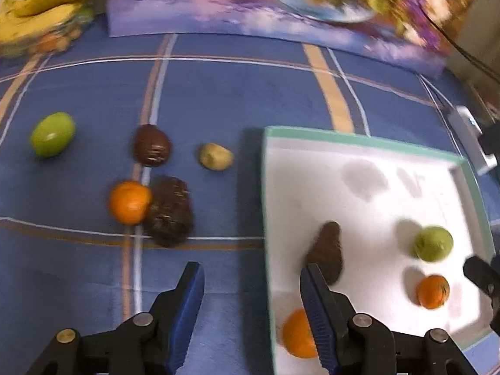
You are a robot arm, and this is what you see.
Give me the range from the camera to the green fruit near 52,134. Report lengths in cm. 19.9 centimeters, roughly.
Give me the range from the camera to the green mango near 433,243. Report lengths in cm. 20.6 centimeters, roughly.
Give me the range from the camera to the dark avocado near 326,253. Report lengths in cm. 19.2 centimeters, roughly.
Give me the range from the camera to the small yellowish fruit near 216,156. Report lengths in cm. 22.4 centimeters, roughly.
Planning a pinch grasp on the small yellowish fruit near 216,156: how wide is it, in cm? Approximately 2.3 centimeters.
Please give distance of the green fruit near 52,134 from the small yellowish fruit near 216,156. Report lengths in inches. Looks like 6.4 inches.
